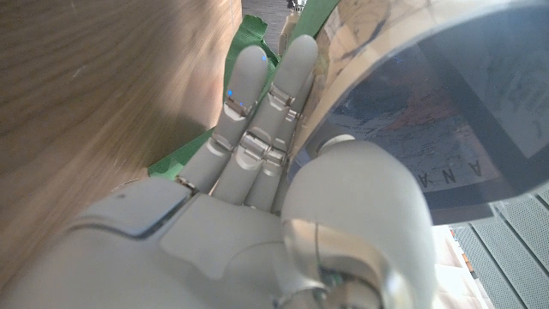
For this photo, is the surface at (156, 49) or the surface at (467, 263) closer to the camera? The surface at (156, 49)
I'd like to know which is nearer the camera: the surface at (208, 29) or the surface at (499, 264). The surface at (208, 29)
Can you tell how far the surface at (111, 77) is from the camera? 186 mm
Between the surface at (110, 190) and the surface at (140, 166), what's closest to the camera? The surface at (110, 190)
